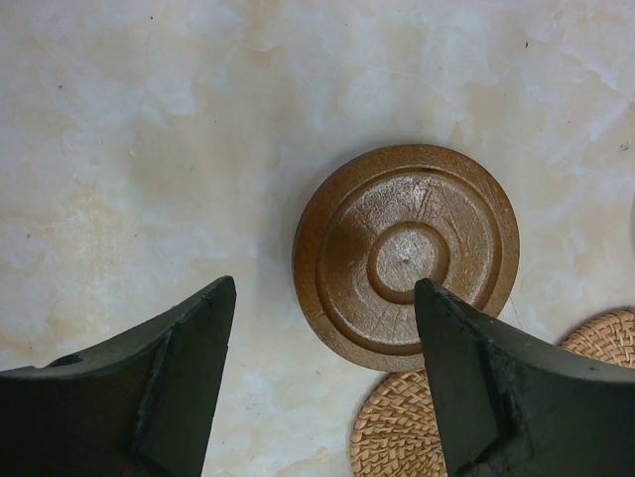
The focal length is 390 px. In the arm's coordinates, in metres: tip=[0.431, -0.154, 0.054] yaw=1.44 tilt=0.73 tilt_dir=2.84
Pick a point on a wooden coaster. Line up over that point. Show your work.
Wooden coaster: at (407, 214)
Going straight down, the gripper lands at: (317, 272)
Offset right in the image: about 0.042 m
Offset up in the image: about 0.025 m
Image right, in the arm's axes = (cos(yaw), sin(yaw)) = (cos(1.44), sin(1.44)) = (0.130, 0.991)
Image up, in the arm's axes = (-sin(yaw), cos(yaw)) = (-0.991, 0.130)
Move = offset right * image right + offset up * image up = 0.042 * (0.130, 0.991) + 0.025 * (-0.991, 0.130) = (-0.019, 0.045) m
Target = tip + move = (0.431, -0.154) + (-0.019, 0.045) = (0.412, -0.109) m
Distance to move = sqrt((-0.019)^2 + 0.045^2) = 0.049 m
Lined up before moving (within 0.02 m)? 0.049 >= 0.02, so no
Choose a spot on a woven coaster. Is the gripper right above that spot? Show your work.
Woven coaster: at (395, 442)
Going straight down, the gripper lands at: (317, 272)
Offset right in the image: about 0.042 m
Offset up in the image: about -0.098 m
Image right, in the arm's axes = (cos(yaw), sin(yaw)) = (cos(1.44), sin(1.44)) = (0.130, 0.991)
Image up, in the arm's axes = (-sin(yaw), cos(yaw)) = (-0.991, 0.130)
Move = offset right * image right + offset up * image up = 0.042 * (0.130, 0.991) + (-0.098) * (-0.991, 0.130) = (0.103, 0.029) m
Target = tip + move = (0.431, -0.154) + (0.103, 0.029) = (0.534, -0.125) m
Distance to move = sqrt(0.103^2 + 0.029^2) = 0.107 m
Lined up (within 0.02 m)? 0.107 >= 0.02, so no
